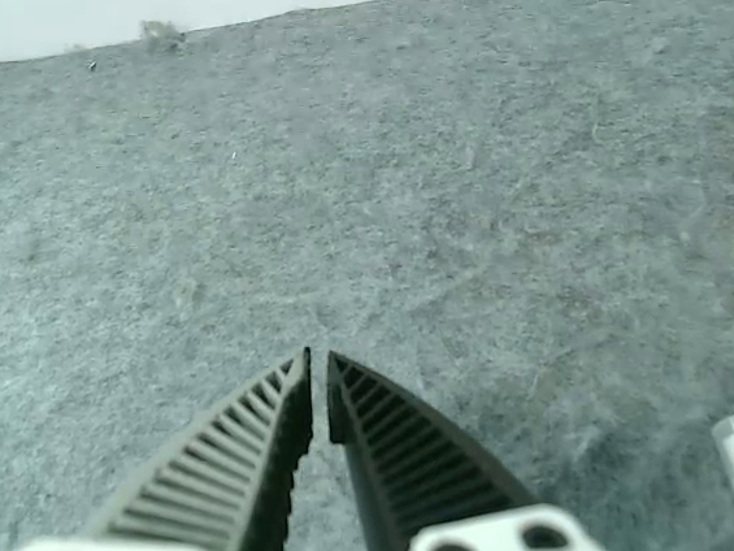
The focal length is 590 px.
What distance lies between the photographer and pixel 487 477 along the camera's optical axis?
88 millimetres

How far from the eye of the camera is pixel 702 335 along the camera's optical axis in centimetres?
18.7

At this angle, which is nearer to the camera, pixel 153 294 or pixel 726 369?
pixel 726 369

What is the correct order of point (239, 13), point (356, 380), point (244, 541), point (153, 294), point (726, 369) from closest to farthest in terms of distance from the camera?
point (244, 541) < point (356, 380) < point (726, 369) < point (153, 294) < point (239, 13)

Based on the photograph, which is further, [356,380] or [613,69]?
[613,69]

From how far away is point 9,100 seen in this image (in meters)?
0.375

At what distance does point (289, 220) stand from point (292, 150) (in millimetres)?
45

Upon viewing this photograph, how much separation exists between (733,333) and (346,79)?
0.714 ft

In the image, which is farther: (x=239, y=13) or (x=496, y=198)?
(x=239, y=13)

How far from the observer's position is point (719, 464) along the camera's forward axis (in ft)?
0.544

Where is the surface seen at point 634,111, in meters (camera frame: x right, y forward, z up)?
(0.116, 0.253, 0.071)

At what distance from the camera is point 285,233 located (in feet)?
0.848

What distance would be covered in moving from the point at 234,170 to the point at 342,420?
19.9 cm

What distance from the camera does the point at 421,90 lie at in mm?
295

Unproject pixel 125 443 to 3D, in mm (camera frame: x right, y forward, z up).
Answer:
(-86, 212, -60)

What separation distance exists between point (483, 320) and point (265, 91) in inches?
7.41

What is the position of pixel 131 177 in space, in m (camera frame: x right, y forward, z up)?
(-0.119, 0.299, 0.050)

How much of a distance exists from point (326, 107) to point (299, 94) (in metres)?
0.021

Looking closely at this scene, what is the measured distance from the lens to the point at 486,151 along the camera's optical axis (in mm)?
260

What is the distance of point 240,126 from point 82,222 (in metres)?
0.091

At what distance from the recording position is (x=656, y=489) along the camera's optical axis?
16.5cm

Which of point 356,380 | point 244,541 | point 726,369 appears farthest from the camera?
point 726,369

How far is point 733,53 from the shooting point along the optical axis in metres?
0.263
